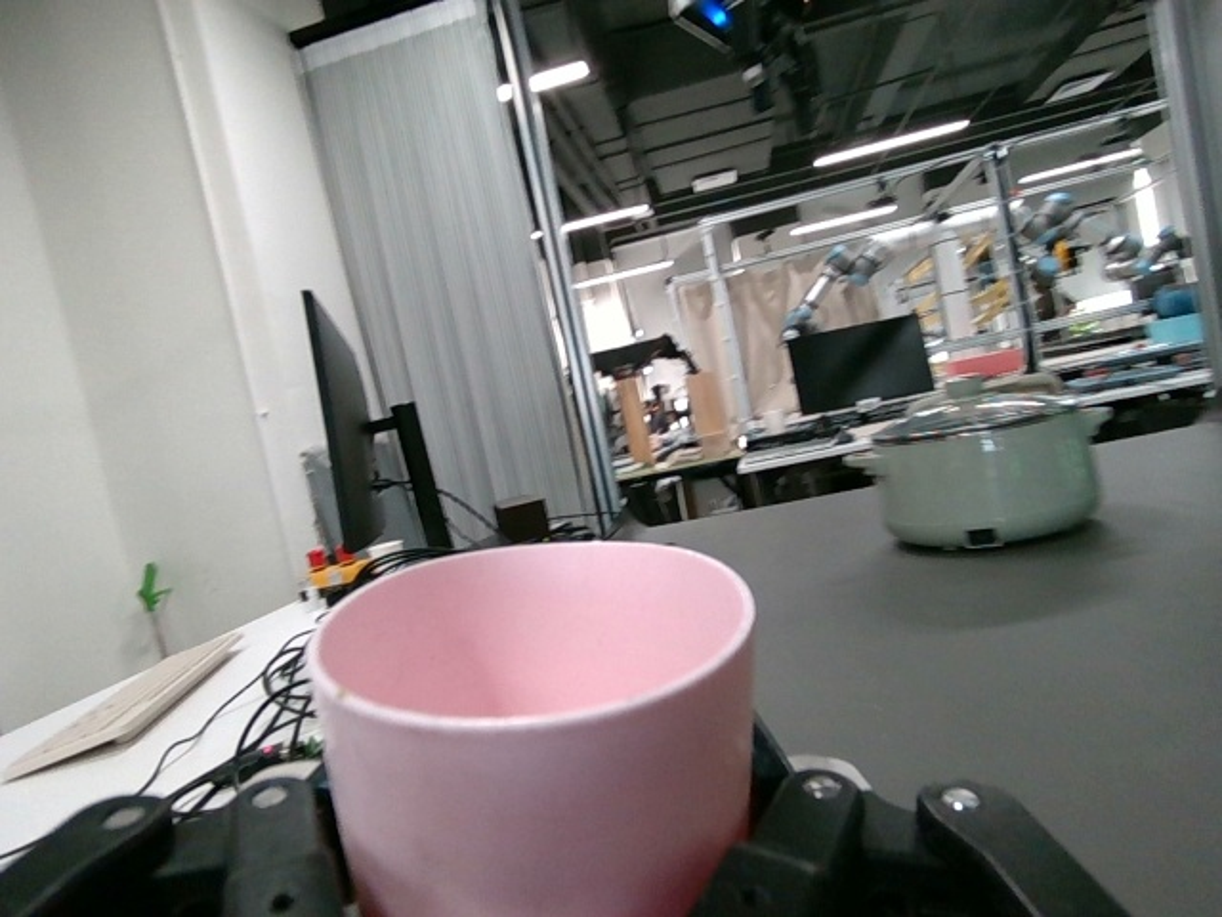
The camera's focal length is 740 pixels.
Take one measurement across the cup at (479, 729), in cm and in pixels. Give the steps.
True size ≈ 6.0 cm
Edges: (323, 729), (751, 729)
Apparent size = 751 - 323 = 428 px
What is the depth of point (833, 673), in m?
0.577
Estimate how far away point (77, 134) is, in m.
2.355
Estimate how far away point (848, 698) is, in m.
0.528
